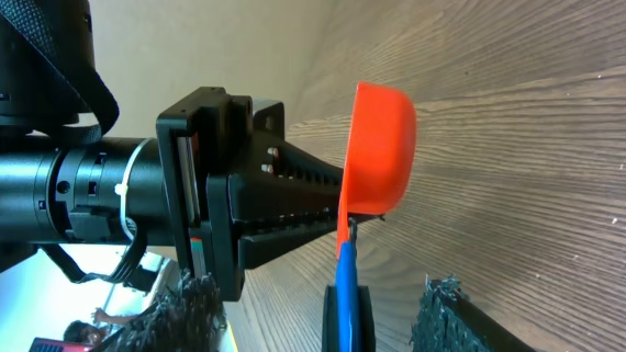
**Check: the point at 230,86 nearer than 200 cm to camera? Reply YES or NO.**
YES

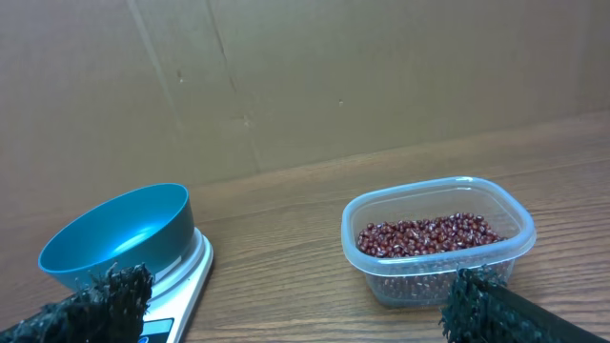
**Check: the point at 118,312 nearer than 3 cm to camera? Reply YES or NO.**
NO

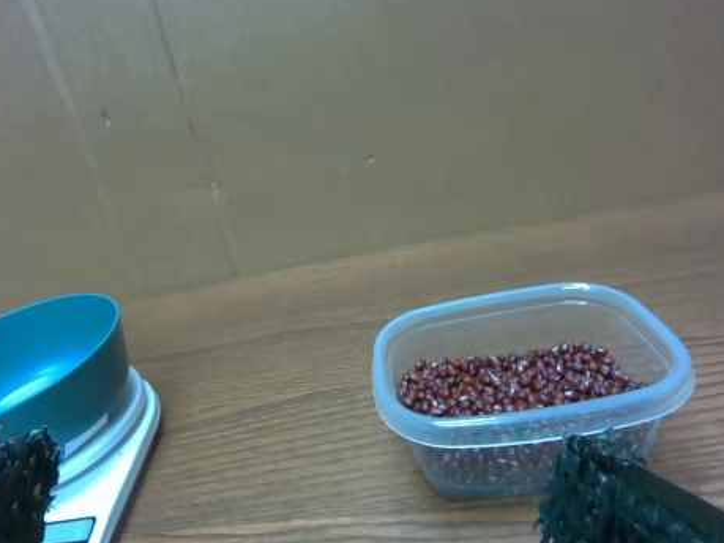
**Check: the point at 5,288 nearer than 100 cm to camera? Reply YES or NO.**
YES

